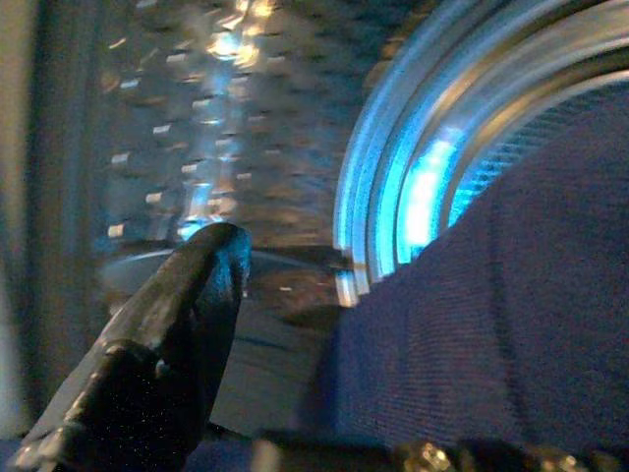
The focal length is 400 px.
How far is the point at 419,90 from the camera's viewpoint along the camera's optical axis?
0.475m

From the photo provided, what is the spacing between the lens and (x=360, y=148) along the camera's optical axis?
0.500 m

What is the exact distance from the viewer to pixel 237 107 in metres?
0.427

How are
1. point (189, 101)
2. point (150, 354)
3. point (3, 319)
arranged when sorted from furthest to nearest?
point (189, 101), point (3, 319), point (150, 354)

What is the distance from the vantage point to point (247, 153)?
1.483 ft

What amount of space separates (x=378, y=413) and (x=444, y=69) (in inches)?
18.22

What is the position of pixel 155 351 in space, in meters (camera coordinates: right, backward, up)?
(-0.024, -0.059, -0.018)

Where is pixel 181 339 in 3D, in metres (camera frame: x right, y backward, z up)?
(-0.022, -0.065, -0.018)

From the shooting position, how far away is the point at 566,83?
0.409 m

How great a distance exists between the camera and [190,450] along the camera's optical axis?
6.2cm

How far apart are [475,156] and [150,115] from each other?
0.362 metres

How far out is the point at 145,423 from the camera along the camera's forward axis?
0.061 metres

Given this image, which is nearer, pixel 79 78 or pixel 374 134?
pixel 79 78

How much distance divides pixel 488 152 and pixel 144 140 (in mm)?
375

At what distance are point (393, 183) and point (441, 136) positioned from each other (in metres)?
0.082

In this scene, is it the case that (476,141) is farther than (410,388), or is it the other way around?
(476,141)

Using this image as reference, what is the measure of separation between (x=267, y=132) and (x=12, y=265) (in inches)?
11.61

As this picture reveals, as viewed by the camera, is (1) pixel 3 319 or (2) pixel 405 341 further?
(1) pixel 3 319

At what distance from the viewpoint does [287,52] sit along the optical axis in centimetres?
42.9

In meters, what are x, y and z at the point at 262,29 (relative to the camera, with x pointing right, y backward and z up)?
(-0.052, -0.401, 0.205)

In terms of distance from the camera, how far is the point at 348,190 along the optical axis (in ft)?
1.697

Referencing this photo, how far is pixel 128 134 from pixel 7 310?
0.166 m

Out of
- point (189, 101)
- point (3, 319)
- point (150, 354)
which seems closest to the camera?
point (150, 354)
